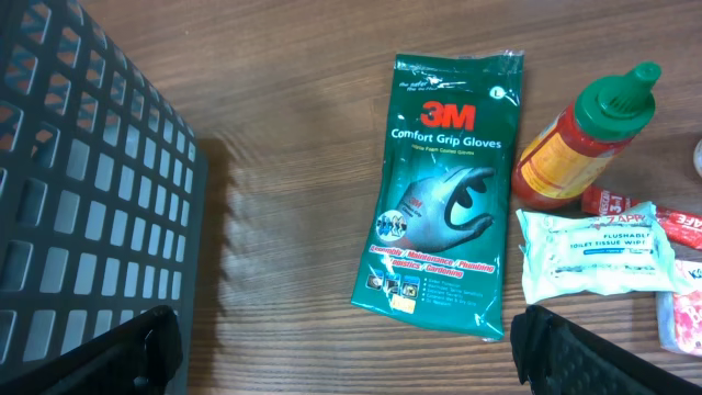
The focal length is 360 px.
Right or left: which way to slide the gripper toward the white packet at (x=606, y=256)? right
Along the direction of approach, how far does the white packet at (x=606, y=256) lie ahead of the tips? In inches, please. 6.9 in
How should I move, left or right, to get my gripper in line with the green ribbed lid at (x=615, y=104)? right
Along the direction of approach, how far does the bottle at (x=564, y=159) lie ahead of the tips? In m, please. 0.176 m
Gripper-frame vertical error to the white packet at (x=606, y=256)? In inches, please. 4.0 in down
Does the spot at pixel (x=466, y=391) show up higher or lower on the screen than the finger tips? lower
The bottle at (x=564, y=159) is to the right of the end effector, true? yes
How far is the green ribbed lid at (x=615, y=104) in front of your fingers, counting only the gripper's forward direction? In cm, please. 14.3 cm
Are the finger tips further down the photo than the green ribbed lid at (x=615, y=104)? yes
